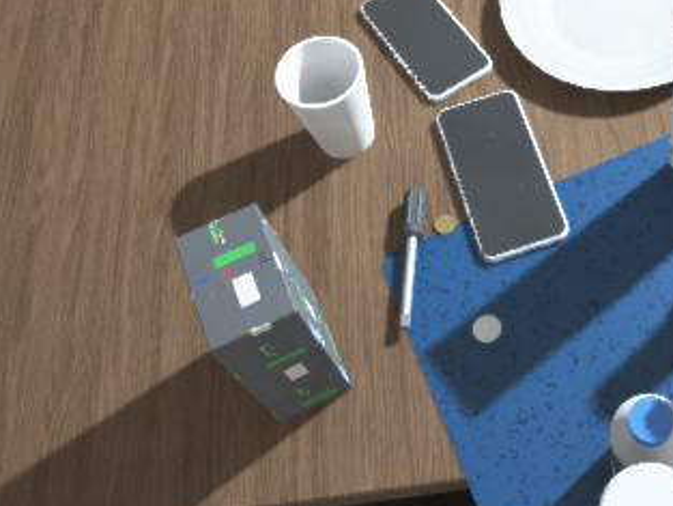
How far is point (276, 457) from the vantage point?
31.63 inches

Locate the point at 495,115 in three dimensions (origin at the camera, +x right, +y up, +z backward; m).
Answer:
(0.141, 0.123, -0.879)

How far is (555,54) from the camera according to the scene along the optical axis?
2.914 ft

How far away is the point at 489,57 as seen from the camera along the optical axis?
3.019 ft

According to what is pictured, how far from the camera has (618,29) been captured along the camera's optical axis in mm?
895

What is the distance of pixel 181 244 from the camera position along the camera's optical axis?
0.715m

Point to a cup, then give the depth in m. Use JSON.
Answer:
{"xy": [321, 82], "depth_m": 0.890}

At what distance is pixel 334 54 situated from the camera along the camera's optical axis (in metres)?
0.862

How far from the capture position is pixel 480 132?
2.872ft

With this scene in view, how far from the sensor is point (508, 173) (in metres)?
0.850

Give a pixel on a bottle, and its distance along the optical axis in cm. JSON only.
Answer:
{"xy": [648, 433], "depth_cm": 62.9}
